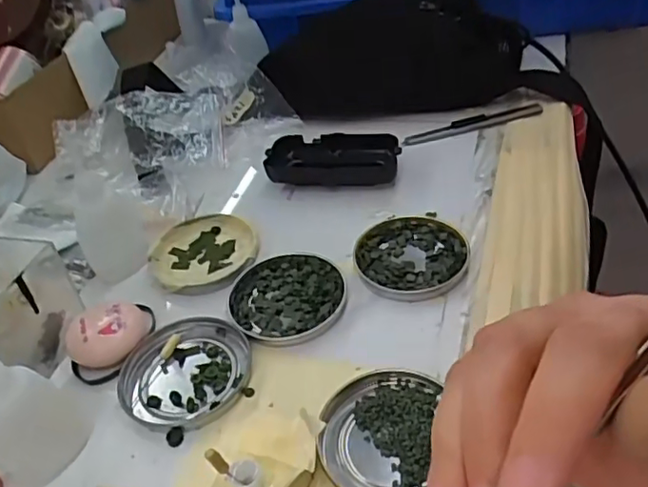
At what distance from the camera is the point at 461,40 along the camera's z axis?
586mm

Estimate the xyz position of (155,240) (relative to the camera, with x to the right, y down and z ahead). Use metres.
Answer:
(-0.129, -0.002, 0.466)

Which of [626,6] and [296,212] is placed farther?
[626,6]

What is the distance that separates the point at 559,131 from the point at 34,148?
1.606 feet

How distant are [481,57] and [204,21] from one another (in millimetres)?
424

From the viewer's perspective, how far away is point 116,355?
385mm

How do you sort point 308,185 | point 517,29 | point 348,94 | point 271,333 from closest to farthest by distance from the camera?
1. point 271,333
2. point 308,185
3. point 517,29
4. point 348,94

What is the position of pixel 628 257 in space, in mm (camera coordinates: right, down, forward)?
(601, 28, 1175)

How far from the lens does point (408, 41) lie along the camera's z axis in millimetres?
597

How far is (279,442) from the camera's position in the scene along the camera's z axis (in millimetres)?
293

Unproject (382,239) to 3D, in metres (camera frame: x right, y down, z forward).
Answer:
(0.044, -0.003, 0.444)

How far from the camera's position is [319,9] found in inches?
27.11

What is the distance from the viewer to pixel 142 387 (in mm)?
373

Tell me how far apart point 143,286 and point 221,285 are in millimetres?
61

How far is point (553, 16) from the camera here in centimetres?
65.8

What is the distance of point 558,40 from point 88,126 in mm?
524

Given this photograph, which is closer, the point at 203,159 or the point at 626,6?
the point at 203,159

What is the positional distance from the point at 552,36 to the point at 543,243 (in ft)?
1.211

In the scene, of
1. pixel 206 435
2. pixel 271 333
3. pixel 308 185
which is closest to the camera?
pixel 206 435

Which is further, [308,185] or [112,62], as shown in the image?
[112,62]

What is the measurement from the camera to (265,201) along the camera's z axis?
51.1 centimetres

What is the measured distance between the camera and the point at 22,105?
57.3 cm

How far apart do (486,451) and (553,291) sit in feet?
0.860
